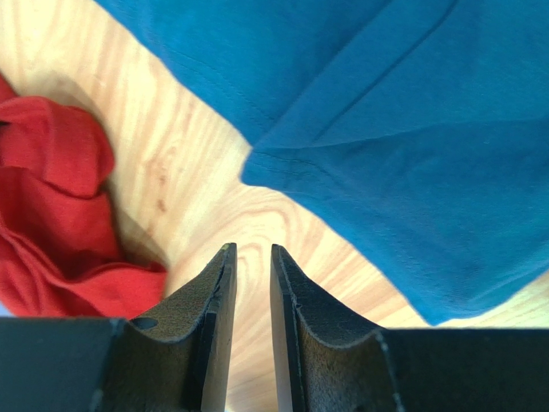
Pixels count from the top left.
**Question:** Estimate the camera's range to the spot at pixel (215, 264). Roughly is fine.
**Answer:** 12 centimetres

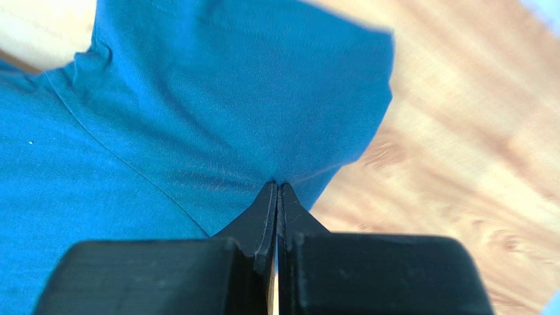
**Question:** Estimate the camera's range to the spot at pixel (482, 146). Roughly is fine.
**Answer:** 22 centimetres

